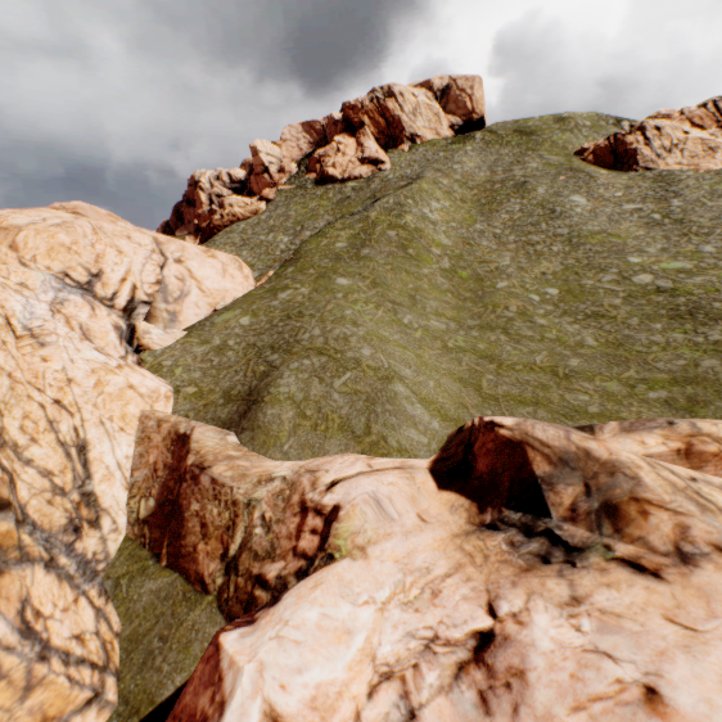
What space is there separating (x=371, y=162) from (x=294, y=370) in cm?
5675

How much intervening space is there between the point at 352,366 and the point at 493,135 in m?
62.9

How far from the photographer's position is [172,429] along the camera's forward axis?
1791 centimetres

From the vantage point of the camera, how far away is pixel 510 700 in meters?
6.87

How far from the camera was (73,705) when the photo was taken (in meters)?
9.95

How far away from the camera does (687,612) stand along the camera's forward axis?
7.58 m

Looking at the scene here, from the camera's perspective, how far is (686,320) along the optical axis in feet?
71.2

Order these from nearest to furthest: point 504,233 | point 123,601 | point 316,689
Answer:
1. point 316,689
2. point 123,601
3. point 504,233

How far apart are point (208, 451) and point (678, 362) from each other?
70.2 feet

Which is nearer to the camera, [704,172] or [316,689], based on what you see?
[316,689]

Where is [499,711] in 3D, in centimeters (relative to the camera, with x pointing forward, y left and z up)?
(682, -232, -585)

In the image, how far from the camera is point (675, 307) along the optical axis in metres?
23.1

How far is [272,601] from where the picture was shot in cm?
999

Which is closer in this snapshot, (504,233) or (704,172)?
(504,233)

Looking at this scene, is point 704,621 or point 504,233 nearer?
point 704,621

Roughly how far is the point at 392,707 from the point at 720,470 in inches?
453

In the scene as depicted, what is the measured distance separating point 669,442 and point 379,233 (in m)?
28.0

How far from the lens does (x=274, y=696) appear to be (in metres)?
6.93

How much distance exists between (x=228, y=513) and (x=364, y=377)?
808 centimetres

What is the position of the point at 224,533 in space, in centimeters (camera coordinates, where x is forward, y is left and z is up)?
(1325, 432, -547)

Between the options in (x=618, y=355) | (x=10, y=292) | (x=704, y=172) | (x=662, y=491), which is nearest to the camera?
(x=662, y=491)

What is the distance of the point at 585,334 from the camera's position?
23.0 metres

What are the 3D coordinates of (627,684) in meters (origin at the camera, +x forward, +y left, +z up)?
(6.17, -4.09, -4.95)
